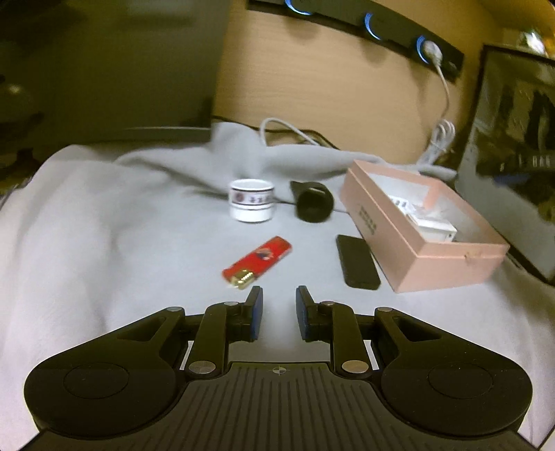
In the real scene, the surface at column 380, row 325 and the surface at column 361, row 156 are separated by 44.1 cm, point to point.
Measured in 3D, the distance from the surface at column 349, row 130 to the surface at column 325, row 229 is 27.0 cm.
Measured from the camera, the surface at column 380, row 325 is 8.3 cm away.
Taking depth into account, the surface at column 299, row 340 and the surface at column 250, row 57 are 43.1 cm apart.
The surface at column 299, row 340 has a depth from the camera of 19.0 cm.
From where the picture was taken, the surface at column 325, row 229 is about 33.1 cm away.
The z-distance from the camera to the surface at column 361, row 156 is 46.8 cm.
